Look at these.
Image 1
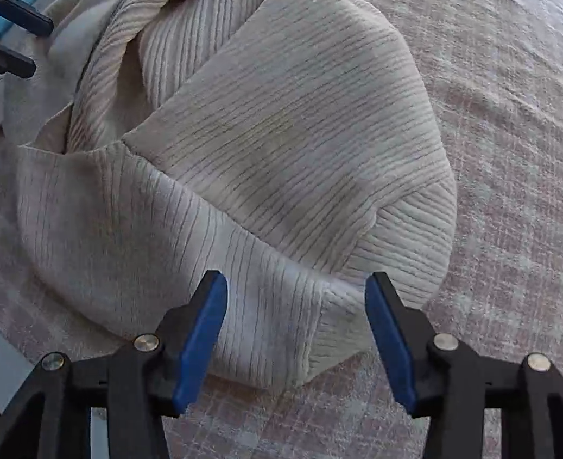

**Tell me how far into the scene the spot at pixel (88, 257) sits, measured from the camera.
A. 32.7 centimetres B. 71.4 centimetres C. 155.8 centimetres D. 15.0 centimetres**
D

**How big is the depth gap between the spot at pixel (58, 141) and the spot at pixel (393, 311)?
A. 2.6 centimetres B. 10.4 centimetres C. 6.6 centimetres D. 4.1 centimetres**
C

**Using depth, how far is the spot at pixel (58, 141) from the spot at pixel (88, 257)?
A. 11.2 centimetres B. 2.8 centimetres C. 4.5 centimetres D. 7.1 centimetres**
D

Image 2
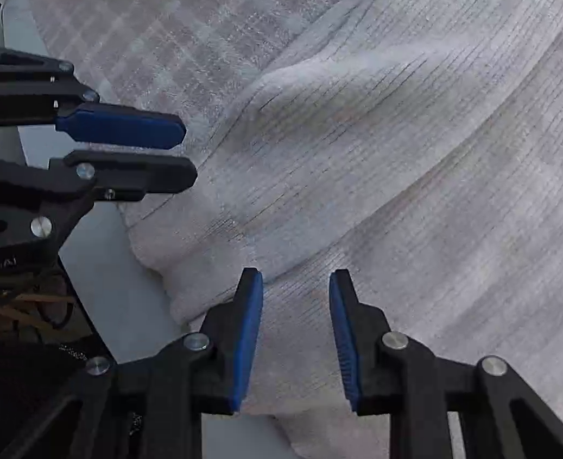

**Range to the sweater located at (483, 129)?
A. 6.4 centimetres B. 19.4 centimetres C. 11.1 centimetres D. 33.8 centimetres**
C

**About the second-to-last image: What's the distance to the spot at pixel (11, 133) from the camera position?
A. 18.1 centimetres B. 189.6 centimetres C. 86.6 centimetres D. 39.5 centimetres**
A

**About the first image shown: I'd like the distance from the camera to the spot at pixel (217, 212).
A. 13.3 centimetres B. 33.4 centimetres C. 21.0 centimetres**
A

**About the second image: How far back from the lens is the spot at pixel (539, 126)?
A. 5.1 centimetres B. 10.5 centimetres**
B

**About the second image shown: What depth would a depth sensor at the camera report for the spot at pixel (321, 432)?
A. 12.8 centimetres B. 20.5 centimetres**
A

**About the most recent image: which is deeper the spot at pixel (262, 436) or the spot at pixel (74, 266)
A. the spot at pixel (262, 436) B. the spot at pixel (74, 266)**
B

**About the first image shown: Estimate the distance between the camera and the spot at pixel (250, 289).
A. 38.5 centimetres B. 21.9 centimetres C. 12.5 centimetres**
C

